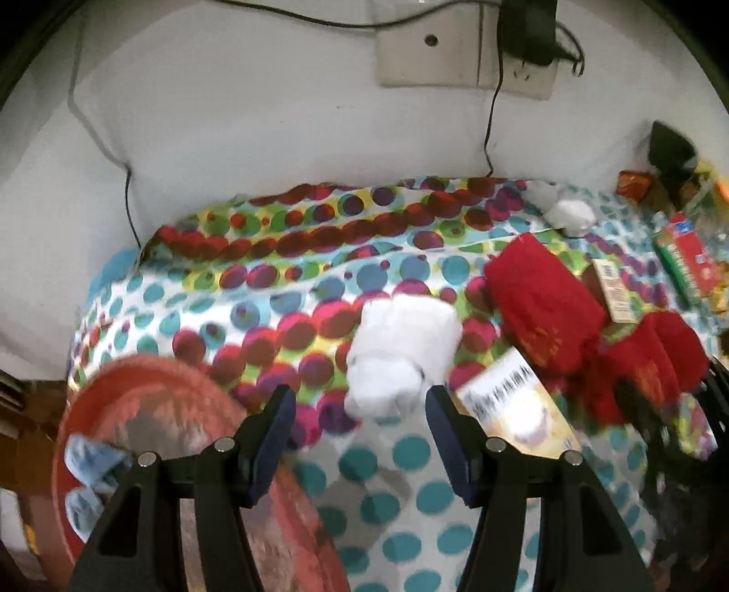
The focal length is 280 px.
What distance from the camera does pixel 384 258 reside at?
0.22 m

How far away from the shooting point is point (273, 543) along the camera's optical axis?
0.445ft

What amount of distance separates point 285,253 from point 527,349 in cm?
21.5

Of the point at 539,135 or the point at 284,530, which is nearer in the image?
the point at 284,530

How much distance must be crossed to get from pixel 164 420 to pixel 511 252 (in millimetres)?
299

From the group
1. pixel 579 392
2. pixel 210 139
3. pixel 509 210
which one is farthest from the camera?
pixel 509 210

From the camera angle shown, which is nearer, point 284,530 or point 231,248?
point 284,530

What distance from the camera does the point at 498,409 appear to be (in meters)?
0.14

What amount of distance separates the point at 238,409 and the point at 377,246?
167 millimetres

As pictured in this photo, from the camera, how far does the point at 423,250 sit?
8.89 inches

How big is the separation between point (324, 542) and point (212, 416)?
0.414 feet

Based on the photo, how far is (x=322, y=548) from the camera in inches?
4.15

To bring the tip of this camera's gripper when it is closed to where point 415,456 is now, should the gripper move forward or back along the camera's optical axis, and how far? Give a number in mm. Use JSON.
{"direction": "forward", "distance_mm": 29}

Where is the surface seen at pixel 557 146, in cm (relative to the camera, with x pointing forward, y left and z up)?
(21.4, -22.4, 19.0)

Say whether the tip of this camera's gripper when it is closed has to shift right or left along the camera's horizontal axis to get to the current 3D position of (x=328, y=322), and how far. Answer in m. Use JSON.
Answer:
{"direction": "left", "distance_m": 0.023}

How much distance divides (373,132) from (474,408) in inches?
9.25

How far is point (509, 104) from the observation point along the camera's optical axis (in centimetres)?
18.0

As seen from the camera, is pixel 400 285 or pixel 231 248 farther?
pixel 231 248

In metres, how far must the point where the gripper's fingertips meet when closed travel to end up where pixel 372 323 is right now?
0.05

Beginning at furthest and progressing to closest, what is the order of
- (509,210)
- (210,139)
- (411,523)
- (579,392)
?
(509,210), (210,139), (579,392), (411,523)

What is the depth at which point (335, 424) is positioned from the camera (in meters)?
0.17

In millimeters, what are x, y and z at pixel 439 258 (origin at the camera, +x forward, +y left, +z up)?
(215, -64, 45)

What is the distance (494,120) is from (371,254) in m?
0.18

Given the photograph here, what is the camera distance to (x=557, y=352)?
139 mm

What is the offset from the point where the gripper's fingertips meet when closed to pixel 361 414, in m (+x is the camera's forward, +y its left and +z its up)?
(0.011, -0.001, -0.019)

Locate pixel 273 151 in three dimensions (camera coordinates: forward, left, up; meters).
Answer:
(0.219, 0.080, 0.150)

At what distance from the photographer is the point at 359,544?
0.441 ft
